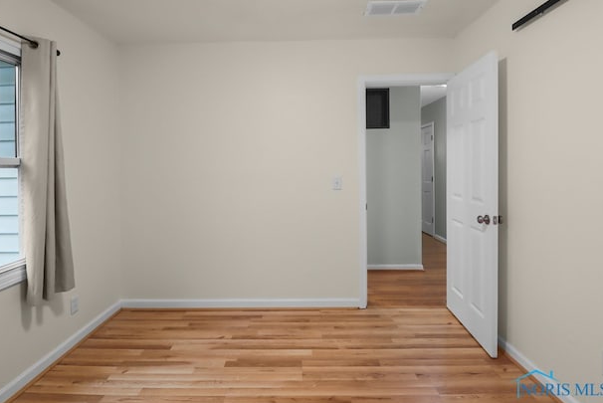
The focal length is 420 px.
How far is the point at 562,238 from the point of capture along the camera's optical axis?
7.33 feet

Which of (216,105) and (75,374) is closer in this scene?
(75,374)

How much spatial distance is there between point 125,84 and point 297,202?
6.13ft

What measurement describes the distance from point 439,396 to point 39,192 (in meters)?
2.56

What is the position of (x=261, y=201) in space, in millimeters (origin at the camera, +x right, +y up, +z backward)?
(-365, 0, -3836)

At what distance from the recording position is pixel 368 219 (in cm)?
537

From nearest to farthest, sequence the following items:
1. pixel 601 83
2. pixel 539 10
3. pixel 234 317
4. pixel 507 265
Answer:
1. pixel 601 83
2. pixel 539 10
3. pixel 507 265
4. pixel 234 317

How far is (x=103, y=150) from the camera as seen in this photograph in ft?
11.6

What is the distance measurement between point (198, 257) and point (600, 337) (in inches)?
119

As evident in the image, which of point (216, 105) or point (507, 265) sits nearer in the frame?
point (507, 265)

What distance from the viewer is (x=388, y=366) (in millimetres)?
2683

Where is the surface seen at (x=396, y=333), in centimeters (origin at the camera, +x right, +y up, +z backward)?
(73, -101, -323)

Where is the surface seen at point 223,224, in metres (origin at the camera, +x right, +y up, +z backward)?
(-0.71, -0.21, -3.86)

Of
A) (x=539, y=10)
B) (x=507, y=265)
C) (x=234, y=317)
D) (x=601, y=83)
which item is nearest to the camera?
(x=601, y=83)

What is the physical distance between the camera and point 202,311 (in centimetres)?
379

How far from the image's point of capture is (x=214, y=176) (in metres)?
3.83

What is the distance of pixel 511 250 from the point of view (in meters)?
2.76

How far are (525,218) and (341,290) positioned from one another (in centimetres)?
176

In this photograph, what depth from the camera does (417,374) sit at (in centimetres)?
258

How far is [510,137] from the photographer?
8.99 feet

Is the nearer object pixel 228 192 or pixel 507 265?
pixel 507 265

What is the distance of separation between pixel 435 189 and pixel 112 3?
251 inches

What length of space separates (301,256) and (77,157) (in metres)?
1.99
